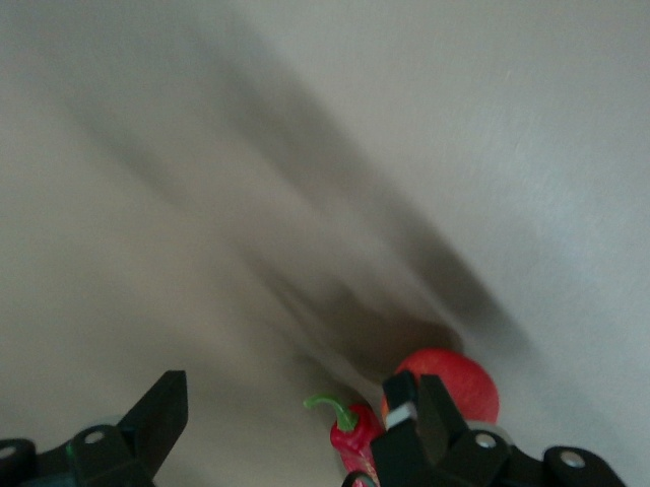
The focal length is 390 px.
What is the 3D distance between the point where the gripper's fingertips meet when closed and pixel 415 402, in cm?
9.3

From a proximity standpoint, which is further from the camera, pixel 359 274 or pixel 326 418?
pixel 326 418

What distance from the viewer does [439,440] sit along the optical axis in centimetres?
12.1

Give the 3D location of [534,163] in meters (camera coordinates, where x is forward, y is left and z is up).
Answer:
(0.233, -0.123, 0.050)

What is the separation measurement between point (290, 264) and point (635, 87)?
8.86 inches

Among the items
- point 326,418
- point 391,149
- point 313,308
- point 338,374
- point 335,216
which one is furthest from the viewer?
point 326,418

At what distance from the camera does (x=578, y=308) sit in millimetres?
271

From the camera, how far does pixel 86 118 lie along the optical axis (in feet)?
0.81

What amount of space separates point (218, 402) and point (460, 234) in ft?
0.80

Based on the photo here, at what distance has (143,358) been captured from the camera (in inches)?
12.86

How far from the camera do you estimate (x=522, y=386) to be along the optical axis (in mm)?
303

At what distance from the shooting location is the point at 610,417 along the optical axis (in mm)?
308

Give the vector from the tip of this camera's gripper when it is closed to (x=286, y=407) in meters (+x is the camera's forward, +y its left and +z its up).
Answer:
(0.169, 0.025, -0.074)

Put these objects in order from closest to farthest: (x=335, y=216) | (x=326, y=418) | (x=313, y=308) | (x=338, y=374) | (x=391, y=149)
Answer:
(x=391, y=149), (x=335, y=216), (x=313, y=308), (x=338, y=374), (x=326, y=418)

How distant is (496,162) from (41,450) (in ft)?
1.62

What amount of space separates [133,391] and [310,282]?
199 millimetres

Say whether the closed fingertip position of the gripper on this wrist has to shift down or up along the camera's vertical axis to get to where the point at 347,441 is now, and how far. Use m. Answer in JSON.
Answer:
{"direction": "down", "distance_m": 0.085}

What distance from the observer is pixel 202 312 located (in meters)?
0.30

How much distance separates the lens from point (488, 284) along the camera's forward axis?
0.27 metres

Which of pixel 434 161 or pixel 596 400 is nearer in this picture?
pixel 434 161

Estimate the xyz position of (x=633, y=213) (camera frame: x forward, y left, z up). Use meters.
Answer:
(0.239, -0.187, 0.021)

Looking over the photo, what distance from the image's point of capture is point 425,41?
211 millimetres

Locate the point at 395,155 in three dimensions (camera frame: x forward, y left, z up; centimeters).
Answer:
(23.8, -4.1, 5.6)

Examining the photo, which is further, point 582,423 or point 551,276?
point 582,423

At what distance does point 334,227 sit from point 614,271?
187mm

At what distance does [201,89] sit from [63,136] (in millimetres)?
101

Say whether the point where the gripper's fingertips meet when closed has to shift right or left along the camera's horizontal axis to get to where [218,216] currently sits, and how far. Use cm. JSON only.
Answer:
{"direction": "left", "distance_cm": 6.4}
